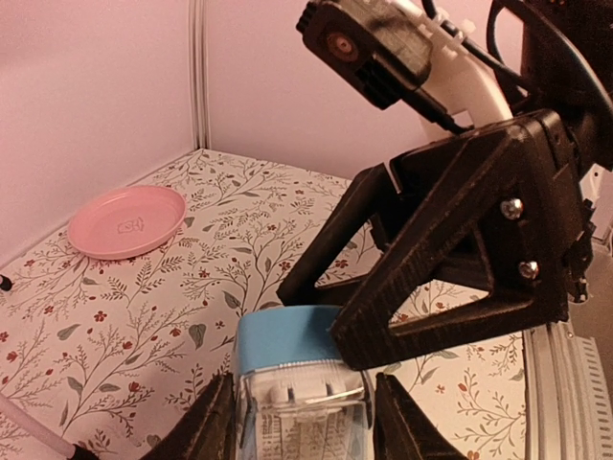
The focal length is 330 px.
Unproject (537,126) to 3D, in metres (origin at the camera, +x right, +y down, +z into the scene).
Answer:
(0.073, -0.031, 0.081)

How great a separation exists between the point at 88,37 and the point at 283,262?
1.683ft

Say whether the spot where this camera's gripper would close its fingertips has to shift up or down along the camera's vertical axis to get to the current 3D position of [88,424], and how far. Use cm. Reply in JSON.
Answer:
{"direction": "down", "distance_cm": 12.7}

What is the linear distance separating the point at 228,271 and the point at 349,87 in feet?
1.419

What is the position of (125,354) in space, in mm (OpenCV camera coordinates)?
(-184, 133, 286)

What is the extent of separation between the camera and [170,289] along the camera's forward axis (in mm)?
371

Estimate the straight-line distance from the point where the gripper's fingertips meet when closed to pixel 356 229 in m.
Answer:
0.076

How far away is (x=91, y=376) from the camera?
0.837ft

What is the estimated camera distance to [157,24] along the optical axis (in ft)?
1.809

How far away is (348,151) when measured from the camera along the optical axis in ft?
2.222

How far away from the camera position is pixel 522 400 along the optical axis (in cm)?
25.4

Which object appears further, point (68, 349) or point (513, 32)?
point (513, 32)

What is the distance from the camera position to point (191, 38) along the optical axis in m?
0.655

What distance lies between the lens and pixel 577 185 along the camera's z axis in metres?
0.086

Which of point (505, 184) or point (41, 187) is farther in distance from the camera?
point (41, 187)

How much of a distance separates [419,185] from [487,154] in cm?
5.8

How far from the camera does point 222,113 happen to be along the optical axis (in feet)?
2.480

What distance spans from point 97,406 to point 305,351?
0.888 ft

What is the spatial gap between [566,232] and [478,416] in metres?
0.254

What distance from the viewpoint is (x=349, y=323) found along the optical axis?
0.273 feet

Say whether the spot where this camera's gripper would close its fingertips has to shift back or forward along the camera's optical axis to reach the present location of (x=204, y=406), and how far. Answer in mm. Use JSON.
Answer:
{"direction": "back", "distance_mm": 21}

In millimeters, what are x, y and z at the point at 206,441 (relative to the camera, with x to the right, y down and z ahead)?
(-22, 48, 60)

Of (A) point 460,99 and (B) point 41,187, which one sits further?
(B) point 41,187

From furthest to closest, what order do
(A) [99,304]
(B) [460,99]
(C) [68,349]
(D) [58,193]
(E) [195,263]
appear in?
(D) [58,193], (E) [195,263], (A) [99,304], (C) [68,349], (B) [460,99]

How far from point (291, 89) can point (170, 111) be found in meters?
0.283

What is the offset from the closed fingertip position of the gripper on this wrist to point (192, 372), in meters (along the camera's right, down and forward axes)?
(-0.108, 0.090, 0.188)

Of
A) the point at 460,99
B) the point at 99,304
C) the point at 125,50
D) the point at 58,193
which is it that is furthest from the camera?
the point at 125,50
